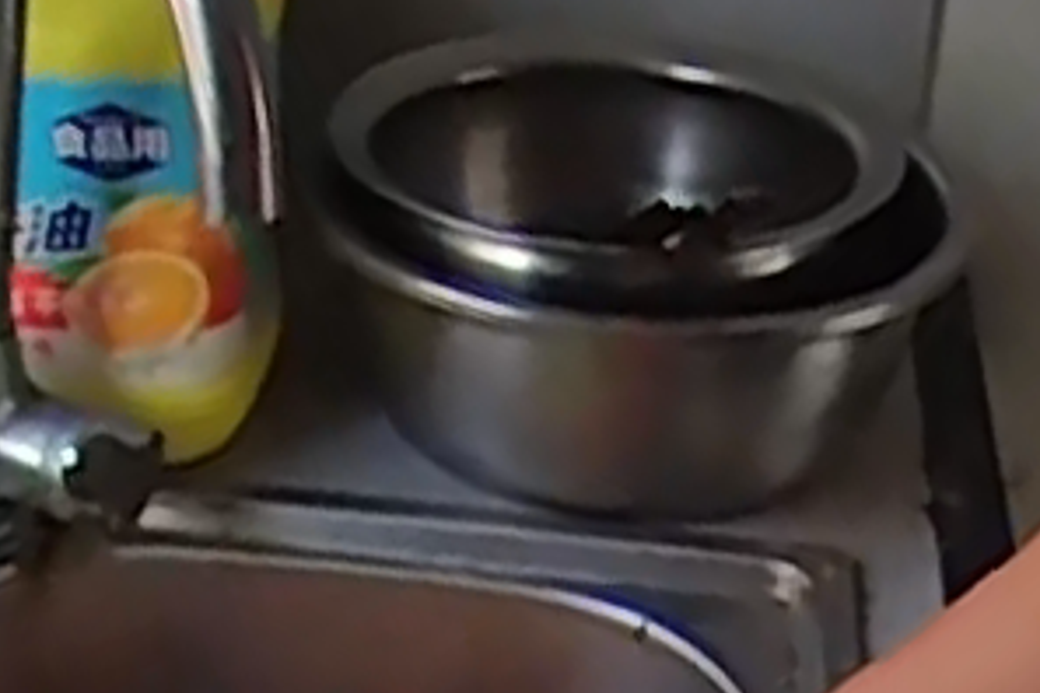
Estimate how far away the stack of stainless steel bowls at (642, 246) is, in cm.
91.0
